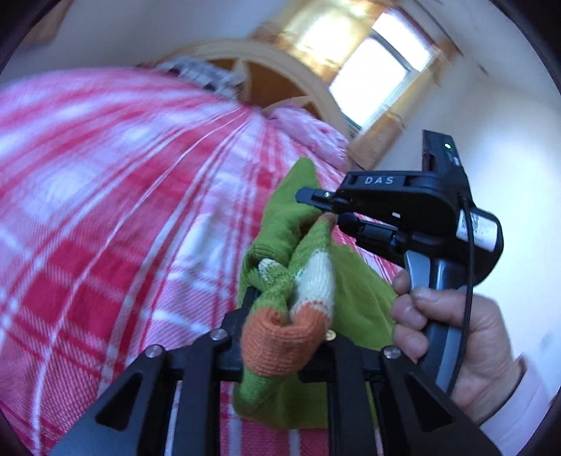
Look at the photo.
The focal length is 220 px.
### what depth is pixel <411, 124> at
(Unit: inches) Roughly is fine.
59 in

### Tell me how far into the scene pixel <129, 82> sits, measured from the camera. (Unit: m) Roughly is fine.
0.43 m

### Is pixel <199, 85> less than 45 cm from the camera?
nope

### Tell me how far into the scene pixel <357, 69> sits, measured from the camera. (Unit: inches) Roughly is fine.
51 in

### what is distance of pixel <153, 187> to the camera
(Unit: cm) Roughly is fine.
20 cm

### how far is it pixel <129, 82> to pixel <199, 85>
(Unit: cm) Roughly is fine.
69 cm

